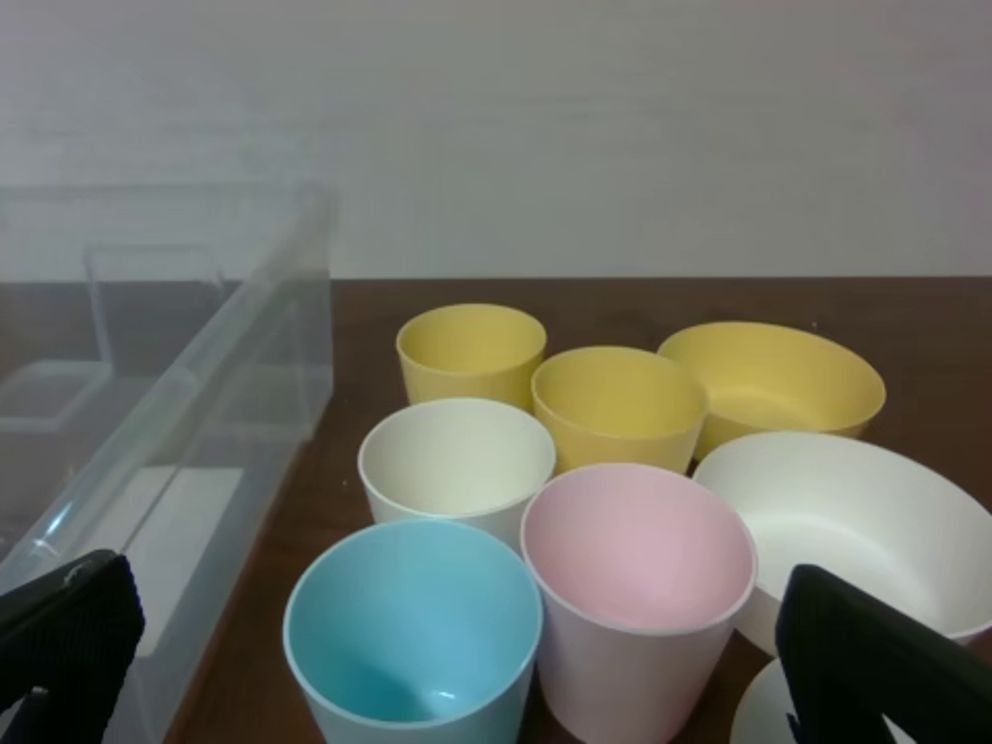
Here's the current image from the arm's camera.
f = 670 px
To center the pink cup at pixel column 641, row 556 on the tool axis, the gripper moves 7.4 cm right and 10.3 cm down.
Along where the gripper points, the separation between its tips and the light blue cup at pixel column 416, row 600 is 11.5 cm.
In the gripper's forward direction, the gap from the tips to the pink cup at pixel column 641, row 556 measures 13.5 cm.
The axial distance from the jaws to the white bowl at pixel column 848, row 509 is 19.5 cm.
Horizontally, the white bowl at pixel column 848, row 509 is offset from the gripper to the right.
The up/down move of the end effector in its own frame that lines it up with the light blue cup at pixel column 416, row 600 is 10.7 cm down.
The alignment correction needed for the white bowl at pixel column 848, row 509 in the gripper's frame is 19.2 cm right and 12.5 cm down.
